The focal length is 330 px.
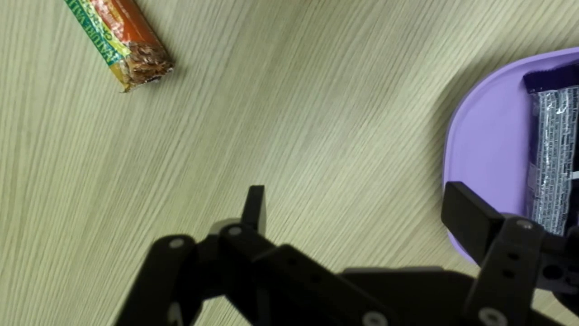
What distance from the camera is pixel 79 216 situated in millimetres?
350

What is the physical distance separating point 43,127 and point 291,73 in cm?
24.5

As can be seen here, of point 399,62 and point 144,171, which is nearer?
point 399,62

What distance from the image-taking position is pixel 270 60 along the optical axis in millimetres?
273

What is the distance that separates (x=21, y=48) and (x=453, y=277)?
369 millimetres

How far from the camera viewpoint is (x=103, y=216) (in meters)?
0.35

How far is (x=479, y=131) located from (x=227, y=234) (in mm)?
246

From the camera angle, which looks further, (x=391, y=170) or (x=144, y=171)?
(x=144, y=171)

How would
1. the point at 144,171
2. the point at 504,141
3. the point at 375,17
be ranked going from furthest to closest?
1. the point at 144,171
2. the point at 504,141
3. the point at 375,17

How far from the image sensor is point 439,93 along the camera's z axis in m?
0.27

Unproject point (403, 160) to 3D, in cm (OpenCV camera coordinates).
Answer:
(9.7, 0.1, 29.1)

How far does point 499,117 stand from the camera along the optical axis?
26.8cm

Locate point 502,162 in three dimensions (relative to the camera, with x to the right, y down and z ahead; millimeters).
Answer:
(178, 3, 281)

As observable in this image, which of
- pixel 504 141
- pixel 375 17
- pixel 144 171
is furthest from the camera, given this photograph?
pixel 144 171

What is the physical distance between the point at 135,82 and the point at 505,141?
12.10 inches

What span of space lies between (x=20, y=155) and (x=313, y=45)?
309 millimetres

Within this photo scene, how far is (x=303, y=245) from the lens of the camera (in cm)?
33.3

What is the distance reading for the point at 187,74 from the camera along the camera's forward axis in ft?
0.93

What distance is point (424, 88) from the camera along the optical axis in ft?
0.88

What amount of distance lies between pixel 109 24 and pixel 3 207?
0.836 ft

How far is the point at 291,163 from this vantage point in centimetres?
30.3

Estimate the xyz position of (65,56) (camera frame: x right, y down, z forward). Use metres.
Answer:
(-0.199, -0.090, 0.289)
